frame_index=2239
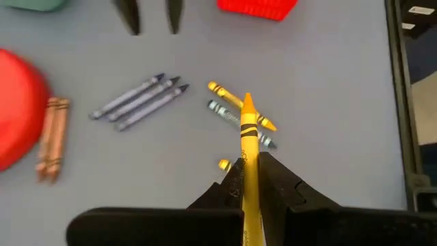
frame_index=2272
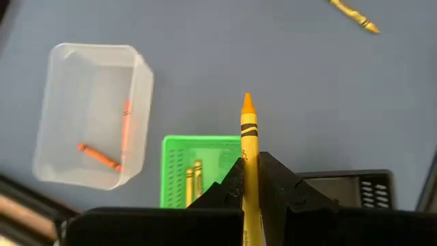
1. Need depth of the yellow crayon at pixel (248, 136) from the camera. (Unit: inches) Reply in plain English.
It's about 4.1 in away.
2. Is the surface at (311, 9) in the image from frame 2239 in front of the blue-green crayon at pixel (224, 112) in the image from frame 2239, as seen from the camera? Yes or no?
No.
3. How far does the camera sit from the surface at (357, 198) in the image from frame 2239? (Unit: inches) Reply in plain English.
Roughly 9.1 in.
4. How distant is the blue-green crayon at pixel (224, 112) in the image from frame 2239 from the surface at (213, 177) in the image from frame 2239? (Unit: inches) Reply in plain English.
approx 2.8 in
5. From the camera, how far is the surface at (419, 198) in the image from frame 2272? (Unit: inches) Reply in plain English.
11.5 in.
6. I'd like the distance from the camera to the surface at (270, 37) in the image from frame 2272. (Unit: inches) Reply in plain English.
Its depth is about 13.0 in.
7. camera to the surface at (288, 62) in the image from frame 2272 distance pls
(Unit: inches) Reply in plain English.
Around 12.7 in.
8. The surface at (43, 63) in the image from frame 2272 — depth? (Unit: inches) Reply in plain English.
Close to 14.8 in.
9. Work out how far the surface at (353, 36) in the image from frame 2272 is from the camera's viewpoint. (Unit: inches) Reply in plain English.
It's about 12.4 in away.
